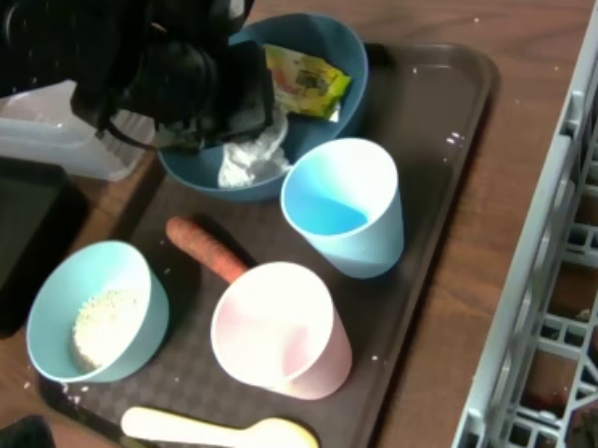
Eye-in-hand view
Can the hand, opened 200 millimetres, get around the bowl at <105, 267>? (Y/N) Y.
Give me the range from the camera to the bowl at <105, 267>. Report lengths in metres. 0.45 metres.
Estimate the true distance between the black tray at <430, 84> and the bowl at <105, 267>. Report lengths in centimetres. 32 centimetres.
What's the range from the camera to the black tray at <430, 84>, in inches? 18 inches.
